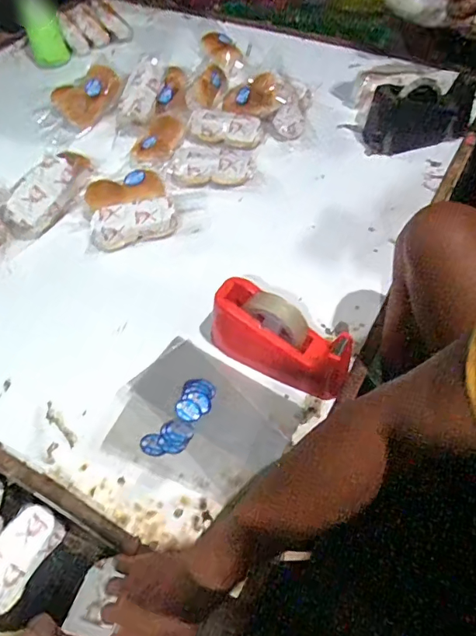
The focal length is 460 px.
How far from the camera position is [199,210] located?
0.859m

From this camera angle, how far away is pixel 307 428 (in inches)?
24.36

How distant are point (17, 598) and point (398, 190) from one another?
89.0cm

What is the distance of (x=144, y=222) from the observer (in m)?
0.788

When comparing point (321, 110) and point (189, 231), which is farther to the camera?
point (321, 110)

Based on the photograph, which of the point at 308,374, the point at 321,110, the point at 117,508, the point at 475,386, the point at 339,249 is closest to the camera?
the point at 475,386

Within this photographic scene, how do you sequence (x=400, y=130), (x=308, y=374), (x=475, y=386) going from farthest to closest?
1. (x=400, y=130)
2. (x=308, y=374)
3. (x=475, y=386)

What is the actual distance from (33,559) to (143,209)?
55.3cm

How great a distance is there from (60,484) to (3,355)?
0.242 meters

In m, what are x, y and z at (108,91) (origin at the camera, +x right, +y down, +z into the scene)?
(-0.311, -0.543, 1.119)

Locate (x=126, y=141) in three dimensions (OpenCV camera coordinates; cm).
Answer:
(-23.5, -37.1, 98.0)

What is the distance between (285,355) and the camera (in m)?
0.632

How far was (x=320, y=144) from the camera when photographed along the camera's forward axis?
0.976 metres

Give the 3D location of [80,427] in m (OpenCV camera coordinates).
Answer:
(-0.215, 0.149, 0.627)

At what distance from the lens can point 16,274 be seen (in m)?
0.797

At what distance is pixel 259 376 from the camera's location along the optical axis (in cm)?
67.1

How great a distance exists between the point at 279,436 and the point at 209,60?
0.971 meters

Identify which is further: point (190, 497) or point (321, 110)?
point (321, 110)

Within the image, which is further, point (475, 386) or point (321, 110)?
point (321, 110)

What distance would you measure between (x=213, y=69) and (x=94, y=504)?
1025mm

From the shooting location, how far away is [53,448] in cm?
60.9

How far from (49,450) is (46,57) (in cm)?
118.9

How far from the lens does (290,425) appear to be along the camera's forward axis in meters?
0.630
